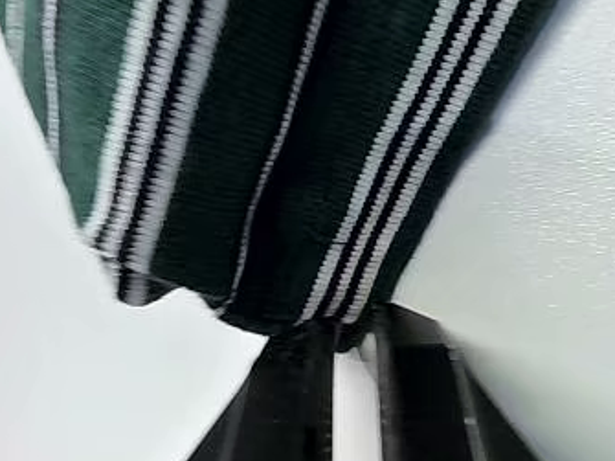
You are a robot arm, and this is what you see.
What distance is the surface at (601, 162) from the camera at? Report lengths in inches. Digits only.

3.1

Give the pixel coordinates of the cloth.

(268, 287)

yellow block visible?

no

